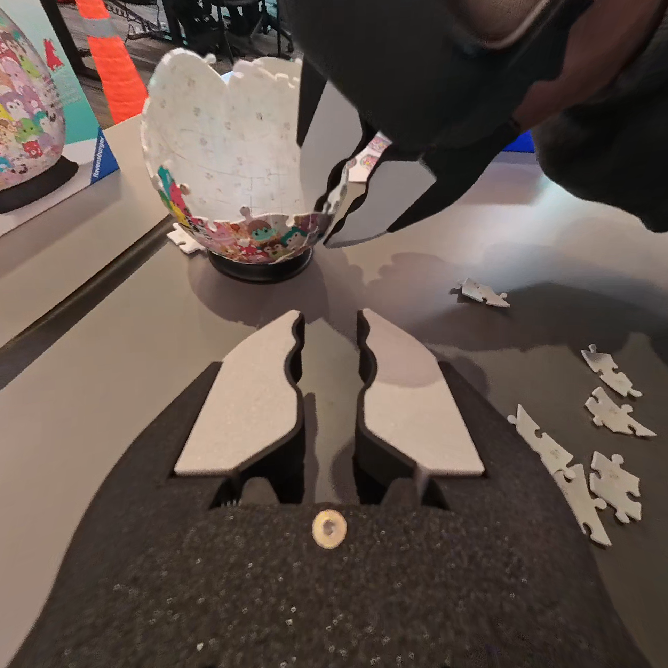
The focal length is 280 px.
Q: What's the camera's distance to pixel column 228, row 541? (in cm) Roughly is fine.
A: Roughly 5 centimeters.
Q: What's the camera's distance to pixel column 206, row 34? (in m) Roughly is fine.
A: Roughly 2.26 meters.
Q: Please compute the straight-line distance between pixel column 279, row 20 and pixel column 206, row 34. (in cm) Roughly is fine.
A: Roughly 71 centimeters.
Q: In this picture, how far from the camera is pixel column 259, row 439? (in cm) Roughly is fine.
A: Roughly 7 centimeters.
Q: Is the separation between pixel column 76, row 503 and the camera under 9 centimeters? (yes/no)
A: No.
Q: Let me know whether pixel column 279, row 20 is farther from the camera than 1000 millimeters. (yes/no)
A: Yes.
